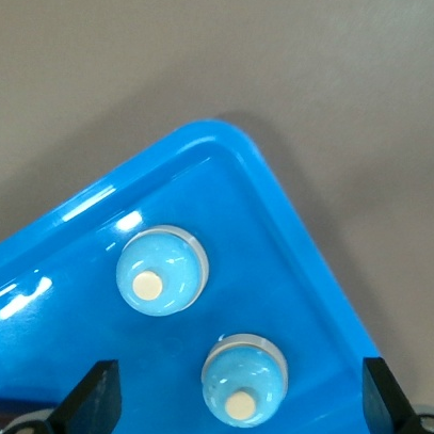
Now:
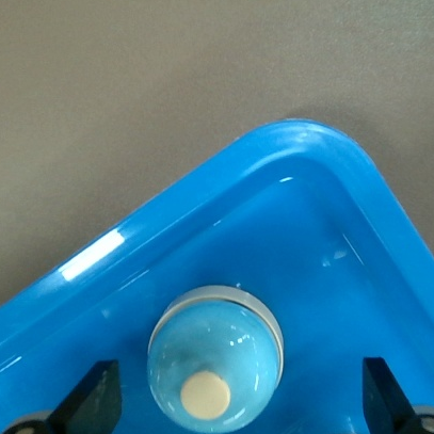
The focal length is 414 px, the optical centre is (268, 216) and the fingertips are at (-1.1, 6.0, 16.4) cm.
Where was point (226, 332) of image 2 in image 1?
[168, 253]
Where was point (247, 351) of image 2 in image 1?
[180, 267]
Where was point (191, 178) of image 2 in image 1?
[146, 152]
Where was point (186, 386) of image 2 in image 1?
[136, 278]
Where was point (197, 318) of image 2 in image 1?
[151, 242]
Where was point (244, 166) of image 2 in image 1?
[178, 147]
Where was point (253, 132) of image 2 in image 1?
[185, 127]
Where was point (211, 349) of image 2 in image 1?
[156, 261]
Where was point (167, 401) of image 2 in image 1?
[126, 289]
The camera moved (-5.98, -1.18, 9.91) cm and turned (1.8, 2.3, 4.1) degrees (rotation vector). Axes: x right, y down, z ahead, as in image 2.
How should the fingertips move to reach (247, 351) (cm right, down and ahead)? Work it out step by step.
In image 1: (180, 267)
Lens distortion: small
Without the rotation = (180, 267) rotated by (-1.8, -2.3, -4.1) degrees = (166, 288)
Parallax in x = 166 − 247 = -81 px
Pixels from centre = 166 − 268 = -102 px
Depth = (focal length × move right − pixels from centre × move ahead) / parallax = (414 × (-5.98) − (-102) × 9.91) / (-81) = (-2475.72 − (-1010.82)) / (-81) = -1464.9 / (-81) = 18.1 cm
Right of the camera = (x − centre x) × depth / focal length = (247 − 268) × 18.1 / 414 = -0.9 cm
Down from the camera = (y − centre y) × depth / focal length = (351 − 216) × 18.1 / 414 = 5.9 cm
Offset = (right, down, depth) − fingertips = (-0.9, 5.9, 18.1) − (-1.1, 6.0, 16.4) = (0.2, -0.1, 1.7) cm
Would the fingertips close on that exact spot? no
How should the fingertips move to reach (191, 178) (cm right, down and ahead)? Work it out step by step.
In image 1: (146, 152)
Lens distortion: small
Without the rotation = (146, 152) rotated by (-1.8, -2.3, -4.1) degrees = (124, 174)
Parallax in x = 124 − 191 = -67 px
Pixels from centre = 124 − 268 = -144 px
Depth = (focal length × move right − pixels from centre × move ahead) / parallax = (414 × (-5.98) − (-144) × 9.91) / (-67) = (-2475.72 − (-1427.04)) / (-67) = -1048.68 / (-67) = 15.7 cm
Right of the camera = (x − centre x) × depth / focal length = (191 − 268) × 15.7 / 414 = -2.9 cm
Down from the camera = (y − centre y) × depth / focal length = (178 − 216) × 15.7 / 414 = -1.4 cm
Offset = (right, down, depth) − fingertips = (-2.9, -1.4, 15.7) − (-1.1, 6.0, 16.4) = (-1.8, -7.4, -0.7) cm
Would the fingertips close on that exact spot? no
